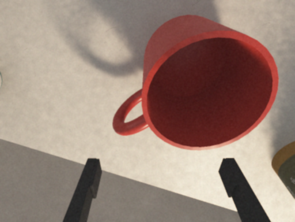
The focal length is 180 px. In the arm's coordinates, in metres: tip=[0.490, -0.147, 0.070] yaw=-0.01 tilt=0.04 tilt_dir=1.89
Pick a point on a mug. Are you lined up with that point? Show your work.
Mug: pixel (201, 85)
Where the gripper would land: (155, 95)
Offset right in the picture ≈ 0.044 m
Offset up in the picture ≈ 0.013 m
Picture right, in the arm's axes = (cos(yaw), sin(yaw)) = (cos(-0.01), sin(-0.01)) = (1.000, -0.010)
Picture up, in the arm's axes = (-sin(yaw), cos(yaw)) = (0.010, 1.000)
Move = offset right × picture right + offset up × picture up = 0.044 × (1.000, -0.010) + 0.013 × (0.010, 1.000) = (0.044, 0.013) m
Goal = tip + move = (0.490, -0.147) + (0.044, 0.013) = (0.534, -0.134) m
Distance to move = √(0.044² + 0.013²) = 0.046 m
Lined up (within 0.02 m)? 0.046 ≥ 0.02, so no
